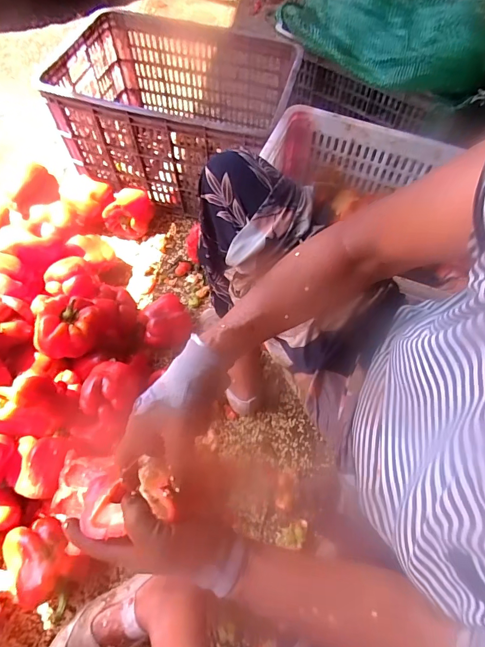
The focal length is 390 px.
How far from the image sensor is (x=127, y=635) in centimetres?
56.7

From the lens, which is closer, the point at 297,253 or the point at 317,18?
the point at 297,253

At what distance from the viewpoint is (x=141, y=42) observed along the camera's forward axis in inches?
40.84

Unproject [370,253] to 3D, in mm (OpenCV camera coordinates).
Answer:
(123, -67, 363)

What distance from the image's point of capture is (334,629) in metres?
0.33

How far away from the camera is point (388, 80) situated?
82.8cm

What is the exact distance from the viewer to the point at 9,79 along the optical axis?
50.87 inches

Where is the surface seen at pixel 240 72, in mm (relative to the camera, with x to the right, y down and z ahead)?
(-1, -632, 979)

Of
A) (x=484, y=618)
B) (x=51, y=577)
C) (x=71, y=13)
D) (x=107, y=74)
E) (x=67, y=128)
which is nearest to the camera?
(x=484, y=618)

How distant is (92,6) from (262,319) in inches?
74.14

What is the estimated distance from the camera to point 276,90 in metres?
1.01

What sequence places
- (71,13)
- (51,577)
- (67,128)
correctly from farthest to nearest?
(71,13) > (67,128) > (51,577)

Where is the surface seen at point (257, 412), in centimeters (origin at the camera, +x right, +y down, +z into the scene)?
(3.5, 17.8, 78.8)

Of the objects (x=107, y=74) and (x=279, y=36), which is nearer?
(x=279, y=36)

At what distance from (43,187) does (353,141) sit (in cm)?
75.6

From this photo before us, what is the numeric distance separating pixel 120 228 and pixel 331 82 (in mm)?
651

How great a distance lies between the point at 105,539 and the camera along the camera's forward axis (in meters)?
0.37

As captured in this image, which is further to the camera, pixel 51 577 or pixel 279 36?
pixel 279 36

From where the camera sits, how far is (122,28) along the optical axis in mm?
1011

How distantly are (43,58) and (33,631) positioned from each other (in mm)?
1686

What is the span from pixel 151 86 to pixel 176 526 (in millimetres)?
1191

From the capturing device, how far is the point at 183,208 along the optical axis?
3.385ft

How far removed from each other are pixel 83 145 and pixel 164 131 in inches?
9.47
